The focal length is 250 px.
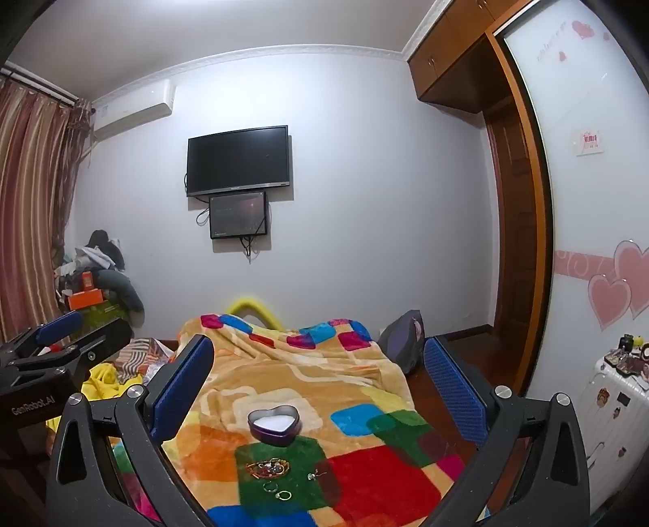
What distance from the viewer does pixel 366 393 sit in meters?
0.523

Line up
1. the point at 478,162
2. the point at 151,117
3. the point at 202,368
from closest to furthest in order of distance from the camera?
the point at 202,368, the point at 151,117, the point at 478,162

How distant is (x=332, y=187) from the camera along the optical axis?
64.95 inches

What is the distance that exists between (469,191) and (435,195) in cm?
37.6

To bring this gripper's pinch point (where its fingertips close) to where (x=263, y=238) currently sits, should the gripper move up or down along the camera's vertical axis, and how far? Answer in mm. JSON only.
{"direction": "up", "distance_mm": 240}

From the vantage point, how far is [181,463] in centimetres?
26.7

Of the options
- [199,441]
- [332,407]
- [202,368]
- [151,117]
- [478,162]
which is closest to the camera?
[202,368]

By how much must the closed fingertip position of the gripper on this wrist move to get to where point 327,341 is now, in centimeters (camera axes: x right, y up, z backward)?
(4.6, -25.6, -83.8)

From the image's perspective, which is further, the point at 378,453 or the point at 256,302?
the point at 256,302

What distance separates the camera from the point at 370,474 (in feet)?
0.904

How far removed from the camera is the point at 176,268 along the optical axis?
162.9cm

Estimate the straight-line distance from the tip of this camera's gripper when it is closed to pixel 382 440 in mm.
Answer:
369

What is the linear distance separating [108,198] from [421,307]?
2.717 metres

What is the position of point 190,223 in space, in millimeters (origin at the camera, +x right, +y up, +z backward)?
(-892, 315, -1601)

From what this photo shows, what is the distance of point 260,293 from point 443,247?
4.628 feet

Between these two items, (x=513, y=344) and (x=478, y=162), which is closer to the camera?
(x=513, y=344)

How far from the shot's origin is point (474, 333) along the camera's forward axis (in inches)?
74.87

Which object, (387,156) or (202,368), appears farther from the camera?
(387,156)

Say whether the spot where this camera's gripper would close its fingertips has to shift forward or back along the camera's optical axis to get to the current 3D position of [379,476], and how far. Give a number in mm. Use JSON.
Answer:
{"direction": "forward", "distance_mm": 140}

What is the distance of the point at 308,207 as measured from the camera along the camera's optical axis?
1654 millimetres

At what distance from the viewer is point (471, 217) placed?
5.771 ft

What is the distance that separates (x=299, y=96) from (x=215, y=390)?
188.1cm

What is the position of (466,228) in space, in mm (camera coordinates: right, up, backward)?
(1226, 329, -1766)

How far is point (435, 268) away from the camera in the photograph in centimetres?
178.2

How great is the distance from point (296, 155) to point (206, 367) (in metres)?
1.717

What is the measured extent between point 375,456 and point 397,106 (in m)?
2.116

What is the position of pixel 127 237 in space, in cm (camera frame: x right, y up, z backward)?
(-149.2, 24.5, -156.1)
